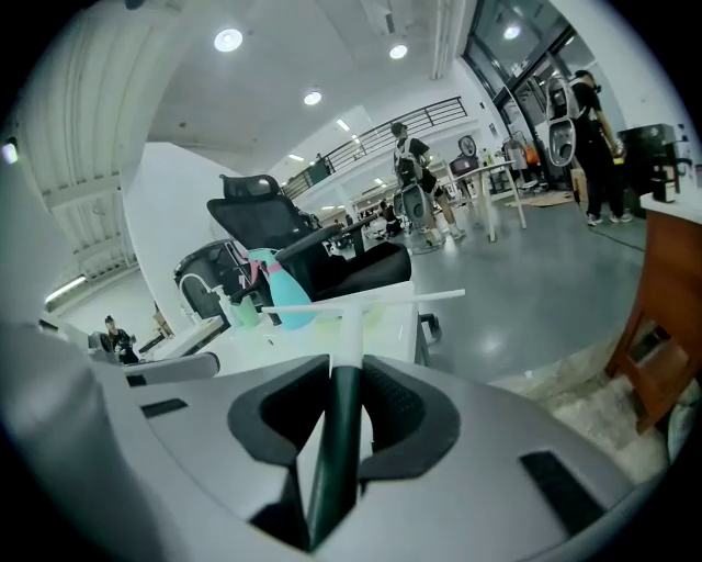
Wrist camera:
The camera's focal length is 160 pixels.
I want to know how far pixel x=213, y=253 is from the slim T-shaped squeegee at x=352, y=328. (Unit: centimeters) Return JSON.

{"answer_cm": 158.1}

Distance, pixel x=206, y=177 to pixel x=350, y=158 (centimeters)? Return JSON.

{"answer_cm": 432.6}

